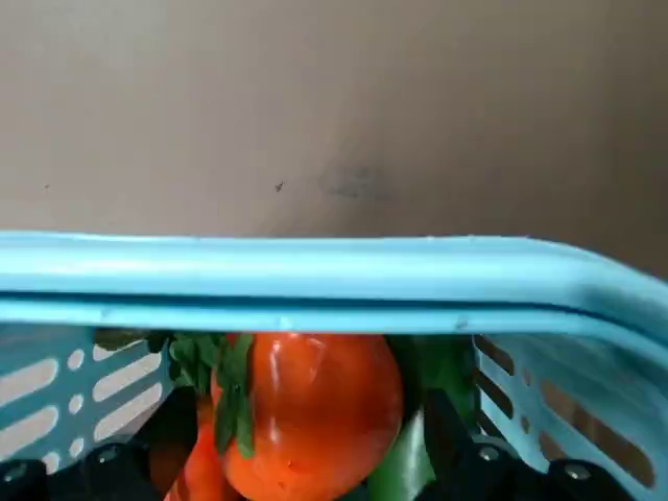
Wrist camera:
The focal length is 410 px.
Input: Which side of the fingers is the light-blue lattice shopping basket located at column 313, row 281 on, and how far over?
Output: 0.5 cm right
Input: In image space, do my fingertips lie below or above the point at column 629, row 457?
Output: above
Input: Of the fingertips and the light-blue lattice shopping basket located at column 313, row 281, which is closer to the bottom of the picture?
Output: the fingertips
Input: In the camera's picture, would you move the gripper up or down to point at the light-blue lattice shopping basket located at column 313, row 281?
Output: up
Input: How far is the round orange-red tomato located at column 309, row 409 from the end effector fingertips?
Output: 1.7 cm
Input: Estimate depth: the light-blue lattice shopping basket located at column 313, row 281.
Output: 6.4 cm
